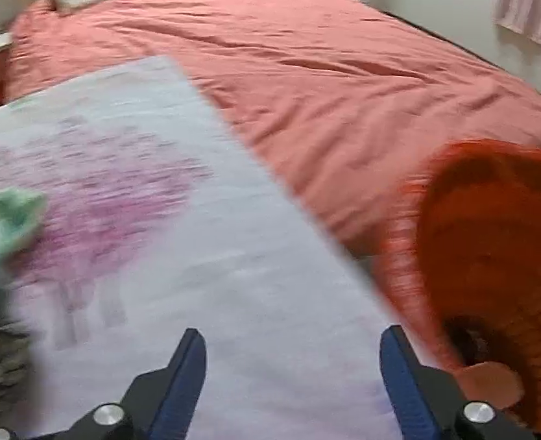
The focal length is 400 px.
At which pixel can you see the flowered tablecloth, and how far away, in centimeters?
(167,272), 18.2 centimeters

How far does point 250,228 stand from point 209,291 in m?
0.042

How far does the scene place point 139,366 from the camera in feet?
0.487

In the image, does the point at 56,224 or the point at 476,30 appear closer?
the point at 56,224

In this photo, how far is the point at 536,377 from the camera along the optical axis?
340mm

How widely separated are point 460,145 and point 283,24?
1.118m

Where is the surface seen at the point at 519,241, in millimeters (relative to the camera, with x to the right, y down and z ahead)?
(236, 18, 325)

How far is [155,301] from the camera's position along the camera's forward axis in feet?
0.562

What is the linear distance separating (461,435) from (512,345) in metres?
0.405

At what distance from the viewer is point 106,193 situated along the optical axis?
0.224m

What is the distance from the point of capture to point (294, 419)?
0.134 m

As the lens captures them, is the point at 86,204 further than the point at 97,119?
No

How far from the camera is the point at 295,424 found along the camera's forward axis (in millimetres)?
133

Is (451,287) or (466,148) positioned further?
(451,287)

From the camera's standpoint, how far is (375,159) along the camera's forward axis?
669 millimetres

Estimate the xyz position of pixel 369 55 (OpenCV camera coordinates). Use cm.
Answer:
(27.1, -46.6, 103.2)

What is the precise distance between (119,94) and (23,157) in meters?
0.102

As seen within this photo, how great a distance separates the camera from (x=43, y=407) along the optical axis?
0.132 meters
